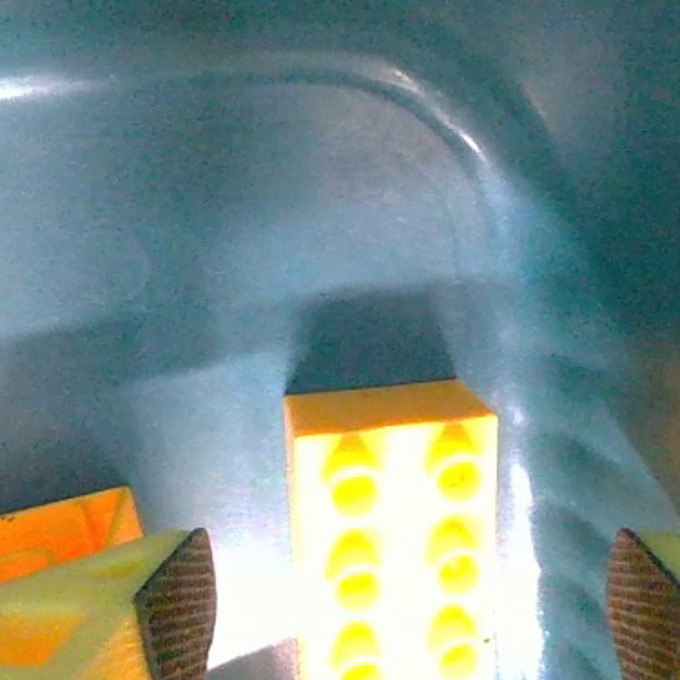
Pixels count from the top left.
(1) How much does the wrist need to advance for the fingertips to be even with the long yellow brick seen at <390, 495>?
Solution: 1.4 centimeters
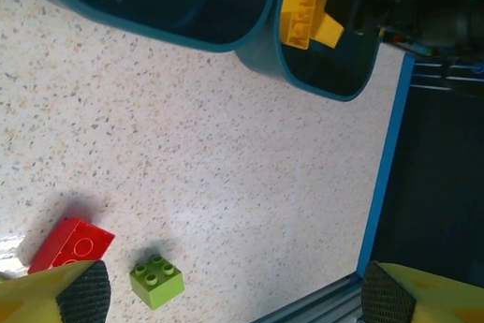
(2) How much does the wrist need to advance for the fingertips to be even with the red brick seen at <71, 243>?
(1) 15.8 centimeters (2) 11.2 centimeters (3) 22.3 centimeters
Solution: (2)
